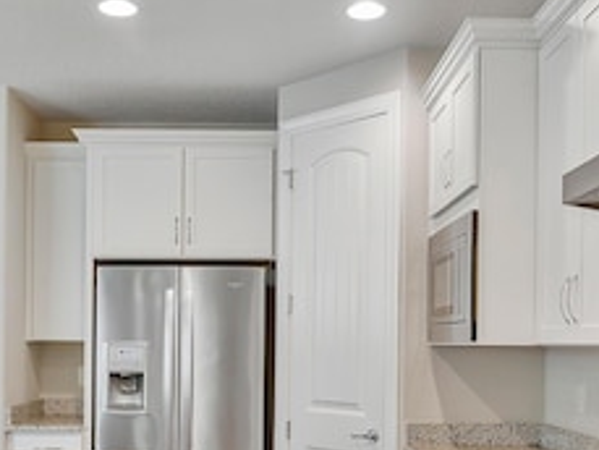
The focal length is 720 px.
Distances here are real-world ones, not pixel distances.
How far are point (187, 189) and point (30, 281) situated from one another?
1047 mm

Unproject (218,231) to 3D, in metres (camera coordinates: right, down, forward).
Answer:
(-0.45, 0.06, 3.89)

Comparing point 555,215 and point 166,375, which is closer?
point 555,215

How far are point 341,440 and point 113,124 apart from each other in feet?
8.16

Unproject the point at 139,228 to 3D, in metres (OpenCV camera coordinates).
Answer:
(-0.87, 0.04, 3.88)

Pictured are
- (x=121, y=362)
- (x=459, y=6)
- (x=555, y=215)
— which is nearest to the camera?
(x=555, y=215)

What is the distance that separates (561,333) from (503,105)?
0.83m

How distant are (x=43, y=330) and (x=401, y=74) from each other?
236 cm

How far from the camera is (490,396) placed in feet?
10.4

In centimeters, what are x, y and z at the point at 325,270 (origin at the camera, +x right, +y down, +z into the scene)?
(12, 24, 350)

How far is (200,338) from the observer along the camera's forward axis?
11.9 feet

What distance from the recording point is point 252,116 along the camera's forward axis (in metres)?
4.47

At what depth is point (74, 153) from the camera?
4133mm

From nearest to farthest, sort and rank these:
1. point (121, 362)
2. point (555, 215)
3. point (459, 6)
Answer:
point (555, 215) → point (459, 6) → point (121, 362)

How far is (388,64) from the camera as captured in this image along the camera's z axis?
11.5 ft

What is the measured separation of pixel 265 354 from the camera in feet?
12.3

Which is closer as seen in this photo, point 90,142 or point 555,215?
point 555,215

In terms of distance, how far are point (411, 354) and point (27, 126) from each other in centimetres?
260

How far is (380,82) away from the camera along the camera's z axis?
353 cm

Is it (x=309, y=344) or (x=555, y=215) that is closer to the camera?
(x=555, y=215)

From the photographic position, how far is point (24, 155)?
411 centimetres

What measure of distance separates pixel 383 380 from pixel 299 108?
4.88 feet

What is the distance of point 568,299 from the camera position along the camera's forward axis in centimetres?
222
